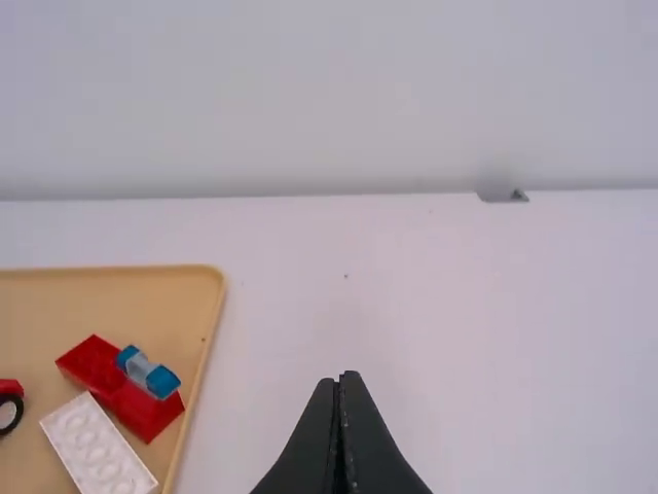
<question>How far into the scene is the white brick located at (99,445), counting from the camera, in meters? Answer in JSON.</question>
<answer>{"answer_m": 0.246}</answer>
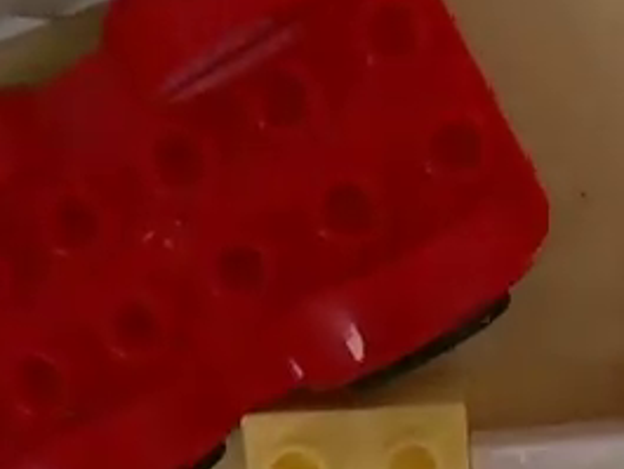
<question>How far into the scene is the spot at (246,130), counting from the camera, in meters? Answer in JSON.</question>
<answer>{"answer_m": 0.126}</answer>
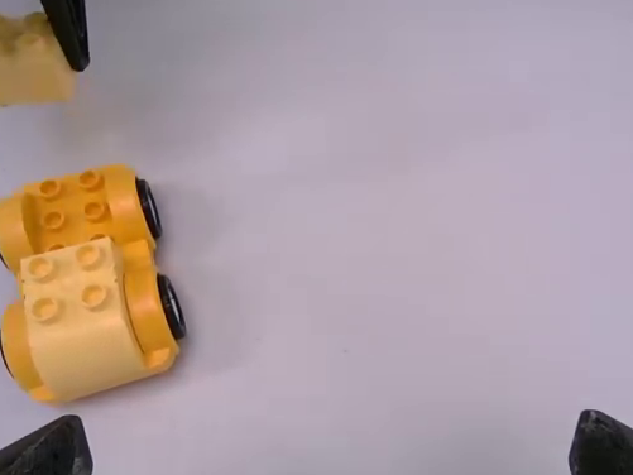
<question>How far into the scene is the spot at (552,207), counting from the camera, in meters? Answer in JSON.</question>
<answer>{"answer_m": 0.244}</answer>
